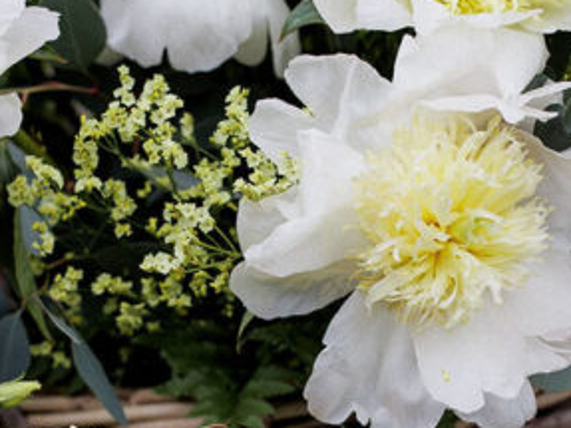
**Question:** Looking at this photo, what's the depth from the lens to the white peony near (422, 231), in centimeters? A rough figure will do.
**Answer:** 86cm or so.

